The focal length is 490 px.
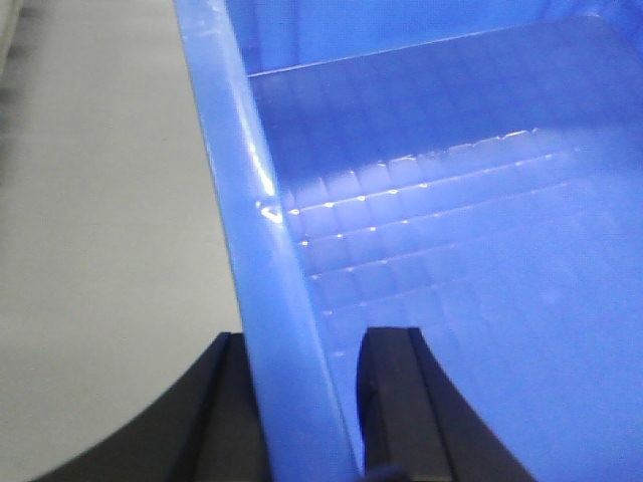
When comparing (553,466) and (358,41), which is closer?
(553,466)

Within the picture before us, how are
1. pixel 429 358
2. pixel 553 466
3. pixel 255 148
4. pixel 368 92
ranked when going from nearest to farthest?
pixel 429 358
pixel 255 148
pixel 553 466
pixel 368 92

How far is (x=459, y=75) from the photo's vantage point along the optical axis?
0.346 metres

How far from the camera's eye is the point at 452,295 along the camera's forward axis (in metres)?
0.268

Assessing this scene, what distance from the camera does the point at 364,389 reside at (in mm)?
96

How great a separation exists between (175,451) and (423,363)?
0.048m

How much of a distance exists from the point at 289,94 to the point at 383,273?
0.144m

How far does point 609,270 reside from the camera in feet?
0.974

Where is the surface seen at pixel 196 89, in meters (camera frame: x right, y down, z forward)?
(-0.030, -0.034, 0.132)

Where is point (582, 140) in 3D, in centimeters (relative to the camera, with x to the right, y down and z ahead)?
(17.5, -5.1, 32.3)

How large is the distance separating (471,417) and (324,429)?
0.086ft

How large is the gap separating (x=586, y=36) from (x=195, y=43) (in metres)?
0.352

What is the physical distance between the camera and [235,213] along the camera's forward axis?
0.109m

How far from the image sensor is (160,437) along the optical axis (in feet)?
0.239

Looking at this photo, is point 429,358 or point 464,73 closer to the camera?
point 429,358

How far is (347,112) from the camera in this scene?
325 mm

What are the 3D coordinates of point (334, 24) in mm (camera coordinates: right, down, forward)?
(16, -130, 333)

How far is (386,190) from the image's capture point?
0.963 ft

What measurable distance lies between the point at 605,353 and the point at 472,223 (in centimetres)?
9.7

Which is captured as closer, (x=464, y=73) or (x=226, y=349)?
(x=226, y=349)

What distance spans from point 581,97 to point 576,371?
0.635 ft

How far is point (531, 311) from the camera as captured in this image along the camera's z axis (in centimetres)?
26.8

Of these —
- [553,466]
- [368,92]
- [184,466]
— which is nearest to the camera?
[184,466]
